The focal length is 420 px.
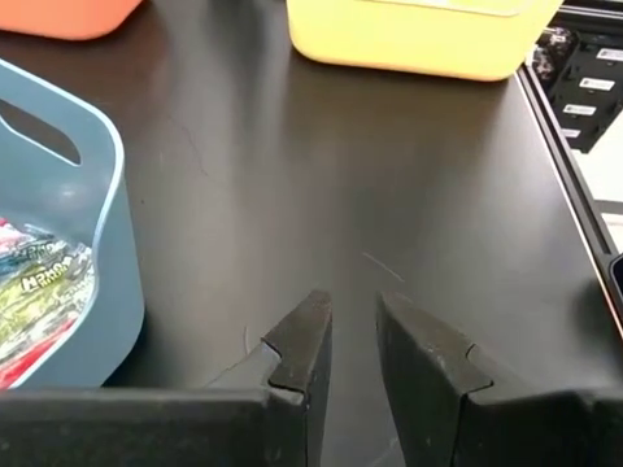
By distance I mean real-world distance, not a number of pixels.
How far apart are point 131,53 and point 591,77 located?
618 millimetres

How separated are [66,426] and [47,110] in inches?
7.97

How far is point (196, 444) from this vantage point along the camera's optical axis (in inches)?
1.40

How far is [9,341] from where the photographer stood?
217 mm

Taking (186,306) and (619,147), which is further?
(619,147)

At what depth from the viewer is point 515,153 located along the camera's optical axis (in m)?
0.370

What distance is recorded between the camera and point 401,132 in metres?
0.374

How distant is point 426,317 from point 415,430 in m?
0.021

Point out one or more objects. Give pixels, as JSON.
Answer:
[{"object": "orange bin", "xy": [26, 11]}]

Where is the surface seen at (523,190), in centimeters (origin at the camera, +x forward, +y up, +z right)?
(34.1, 3.5, 17.3)

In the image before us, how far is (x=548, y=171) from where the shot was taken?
35.8cm

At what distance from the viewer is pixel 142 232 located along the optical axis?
0.931ft

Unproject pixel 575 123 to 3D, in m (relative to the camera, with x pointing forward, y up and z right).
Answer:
(0.666, 0.176, 0.423)

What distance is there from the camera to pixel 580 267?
29.4cm

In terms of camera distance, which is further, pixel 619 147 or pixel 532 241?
pixel 619 147

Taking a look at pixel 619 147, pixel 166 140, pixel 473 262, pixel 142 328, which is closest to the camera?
pixel 142 328

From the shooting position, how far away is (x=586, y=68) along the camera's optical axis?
595mm

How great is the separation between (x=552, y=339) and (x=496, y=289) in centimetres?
4.4
